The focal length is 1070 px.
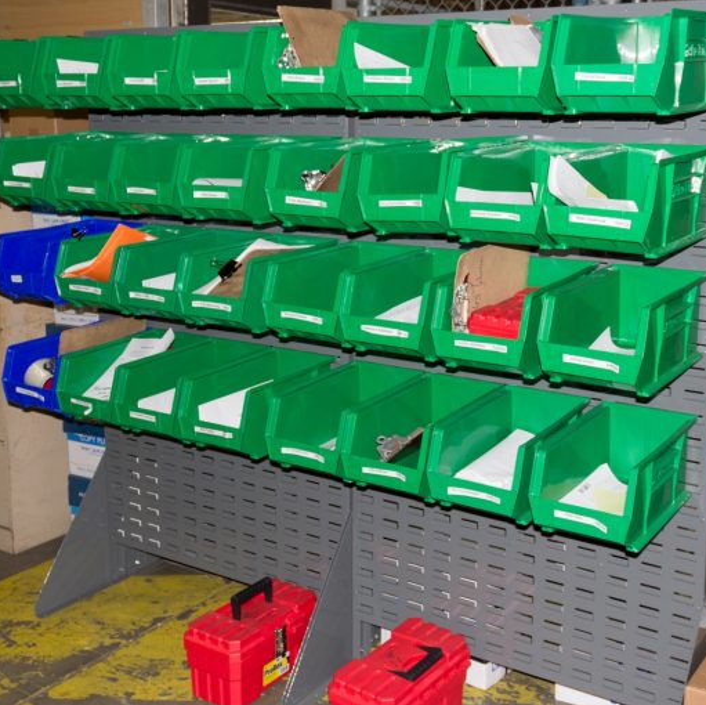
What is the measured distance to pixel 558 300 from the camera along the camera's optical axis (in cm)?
234

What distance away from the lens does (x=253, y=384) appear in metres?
3.25

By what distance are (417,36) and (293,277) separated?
692mm

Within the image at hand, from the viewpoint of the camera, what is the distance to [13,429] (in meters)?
4.05

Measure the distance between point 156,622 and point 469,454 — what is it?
146cm

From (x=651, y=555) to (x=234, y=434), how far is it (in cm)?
113

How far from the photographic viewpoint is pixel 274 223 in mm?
3125

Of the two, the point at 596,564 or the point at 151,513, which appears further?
the point at 151,513

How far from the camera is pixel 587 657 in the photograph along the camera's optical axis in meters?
2.87

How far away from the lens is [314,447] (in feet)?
8.86

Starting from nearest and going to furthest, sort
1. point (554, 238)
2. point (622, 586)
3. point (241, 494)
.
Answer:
point (554, 238), point (622, 586), point (241, 494)

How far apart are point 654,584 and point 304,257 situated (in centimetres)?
125

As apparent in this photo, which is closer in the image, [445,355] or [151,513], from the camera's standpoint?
[445,355]

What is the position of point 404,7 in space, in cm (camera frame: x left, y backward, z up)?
(-23, -488, 157)

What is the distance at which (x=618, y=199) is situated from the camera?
235cm

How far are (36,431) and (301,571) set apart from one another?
1354 mm

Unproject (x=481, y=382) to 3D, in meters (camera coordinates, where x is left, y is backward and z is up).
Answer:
(-0.35, -2.89, -0.08)

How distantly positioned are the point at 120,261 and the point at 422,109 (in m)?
0.98

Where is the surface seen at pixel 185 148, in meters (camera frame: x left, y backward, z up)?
(0.45, -2.88, 0.55)

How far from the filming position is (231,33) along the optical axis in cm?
289

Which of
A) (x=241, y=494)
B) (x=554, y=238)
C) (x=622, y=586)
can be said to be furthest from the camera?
(x=241, y=494)

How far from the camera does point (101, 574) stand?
3.82m
